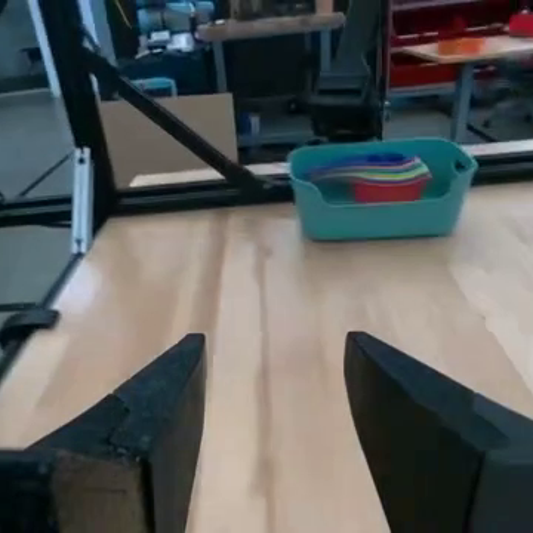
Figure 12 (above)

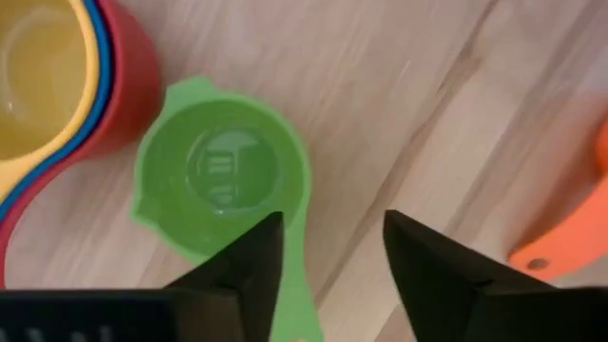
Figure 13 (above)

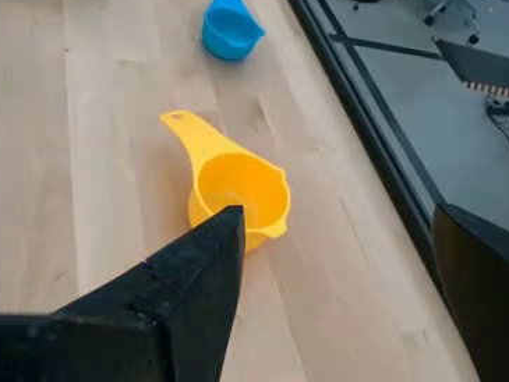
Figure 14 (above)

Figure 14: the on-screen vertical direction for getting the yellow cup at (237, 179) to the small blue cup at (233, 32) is up
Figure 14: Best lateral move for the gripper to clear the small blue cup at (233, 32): right.
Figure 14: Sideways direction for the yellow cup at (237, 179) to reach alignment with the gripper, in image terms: right.
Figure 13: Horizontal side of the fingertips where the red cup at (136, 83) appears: left
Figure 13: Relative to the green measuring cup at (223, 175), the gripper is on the right.
